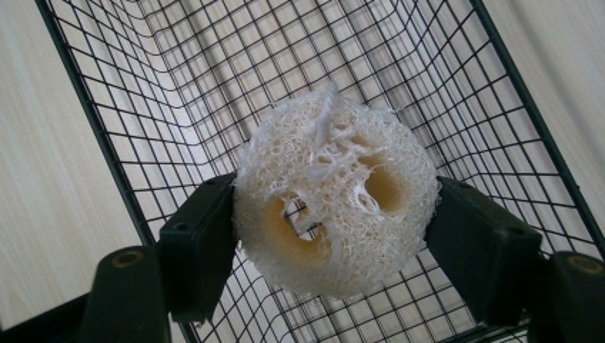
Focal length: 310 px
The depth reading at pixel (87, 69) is 8 inches.
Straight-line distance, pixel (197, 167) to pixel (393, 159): 6 inches.
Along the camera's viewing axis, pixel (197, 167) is 8 inches out.
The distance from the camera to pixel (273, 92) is 8 inches.
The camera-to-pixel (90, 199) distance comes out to 8 inches.
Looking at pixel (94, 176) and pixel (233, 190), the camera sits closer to pixel (233, 190).
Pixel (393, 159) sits 3 inches from the camera.
